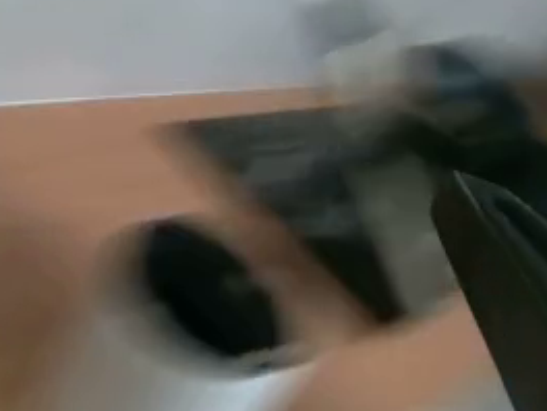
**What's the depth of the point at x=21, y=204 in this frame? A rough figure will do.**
approx. 73 centimeters

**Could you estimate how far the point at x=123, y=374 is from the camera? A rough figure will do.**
approx. 39 centimeters

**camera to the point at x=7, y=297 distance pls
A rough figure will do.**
approx. 61 centimeters

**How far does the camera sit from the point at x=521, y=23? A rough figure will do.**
approx. 177 centimeters

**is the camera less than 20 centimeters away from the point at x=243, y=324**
no

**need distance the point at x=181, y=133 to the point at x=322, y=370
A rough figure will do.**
approx. 40 centimeters

